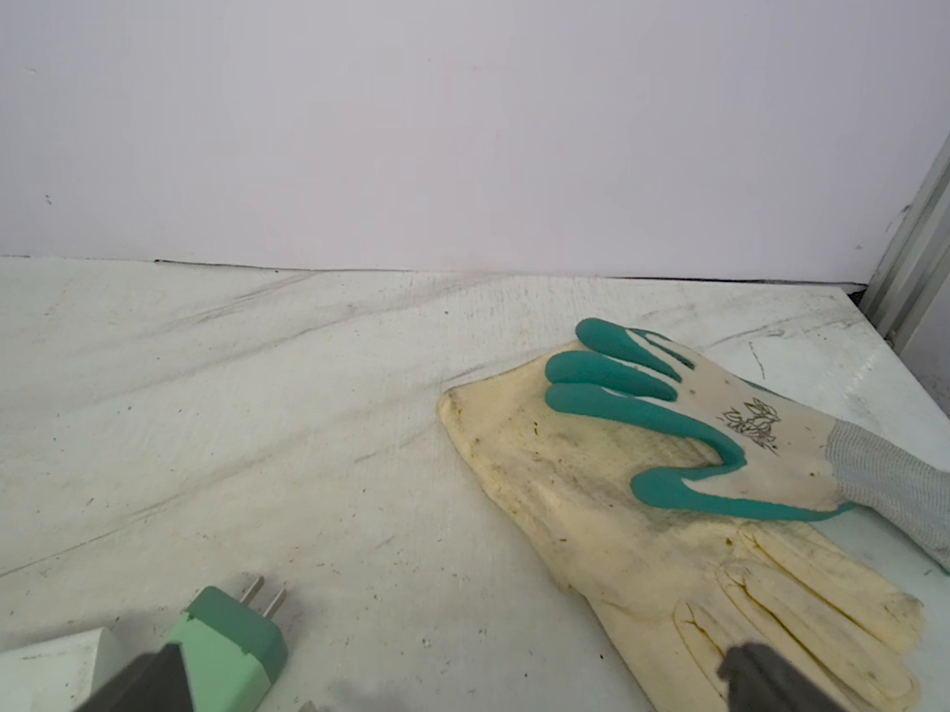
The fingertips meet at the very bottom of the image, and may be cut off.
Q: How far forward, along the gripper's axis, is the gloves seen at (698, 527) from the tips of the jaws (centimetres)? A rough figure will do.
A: Approximately 17 cm.
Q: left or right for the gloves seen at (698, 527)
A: Right.
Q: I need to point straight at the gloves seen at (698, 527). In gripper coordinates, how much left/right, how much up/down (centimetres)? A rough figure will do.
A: Right: 13 cm and down: 12 cm.
